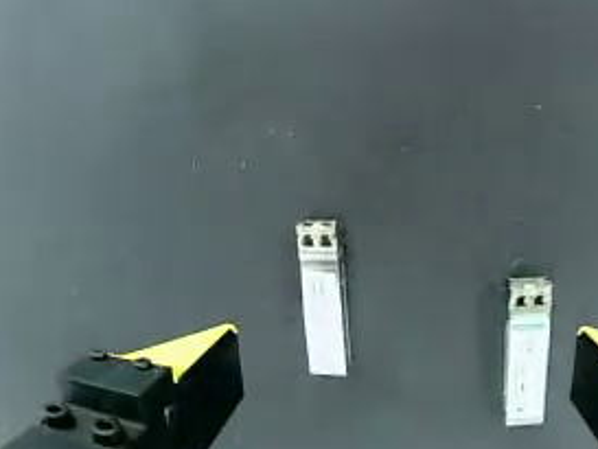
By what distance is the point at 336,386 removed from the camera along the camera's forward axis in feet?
0.550

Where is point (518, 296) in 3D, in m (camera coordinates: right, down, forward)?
(0.070, 0.025, 0.137)

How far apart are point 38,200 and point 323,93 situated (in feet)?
0.512

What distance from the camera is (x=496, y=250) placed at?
14.6 centimetres

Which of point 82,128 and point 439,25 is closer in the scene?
point 439,25

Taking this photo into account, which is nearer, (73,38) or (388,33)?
(388,33)

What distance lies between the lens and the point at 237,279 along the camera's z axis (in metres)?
0.176

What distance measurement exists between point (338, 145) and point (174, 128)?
6.9 cm

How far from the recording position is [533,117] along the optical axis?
138 millimetres

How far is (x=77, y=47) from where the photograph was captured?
196 mm

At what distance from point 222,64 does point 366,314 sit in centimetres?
10.9

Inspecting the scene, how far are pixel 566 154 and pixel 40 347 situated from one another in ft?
0.868

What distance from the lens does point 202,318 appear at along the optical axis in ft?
0.599

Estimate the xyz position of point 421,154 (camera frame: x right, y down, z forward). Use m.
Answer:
(0.041, -0.024, 0.151)

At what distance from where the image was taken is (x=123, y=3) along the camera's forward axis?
186 mm

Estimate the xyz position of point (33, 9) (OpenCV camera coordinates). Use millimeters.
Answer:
(-156, -109, 207)

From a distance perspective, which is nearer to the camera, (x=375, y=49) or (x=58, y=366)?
(x=375, y=49)

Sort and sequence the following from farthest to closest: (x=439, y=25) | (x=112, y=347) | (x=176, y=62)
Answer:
1. (x=112, y=347)
2. (x=176, y=62)
3. (x=439, y=25)

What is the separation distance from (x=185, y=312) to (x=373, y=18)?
13.6cm

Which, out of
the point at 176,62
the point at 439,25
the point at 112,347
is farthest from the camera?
the point at 112,347

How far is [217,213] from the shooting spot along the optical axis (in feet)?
0.579

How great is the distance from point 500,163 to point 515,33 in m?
0.047

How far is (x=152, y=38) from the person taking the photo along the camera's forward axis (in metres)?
0.182
